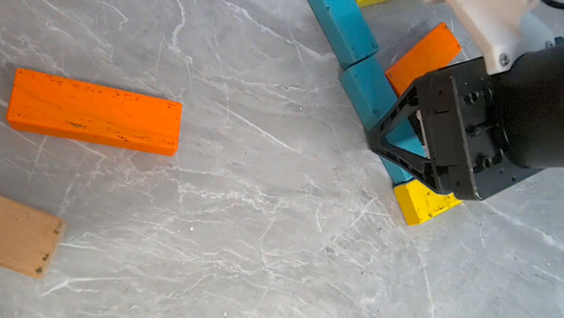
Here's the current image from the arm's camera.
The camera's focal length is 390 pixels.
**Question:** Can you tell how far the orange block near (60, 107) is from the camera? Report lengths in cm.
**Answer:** Roughly 21.2 cm

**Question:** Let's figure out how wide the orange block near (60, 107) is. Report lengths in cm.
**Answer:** Roughly 3.1 cm

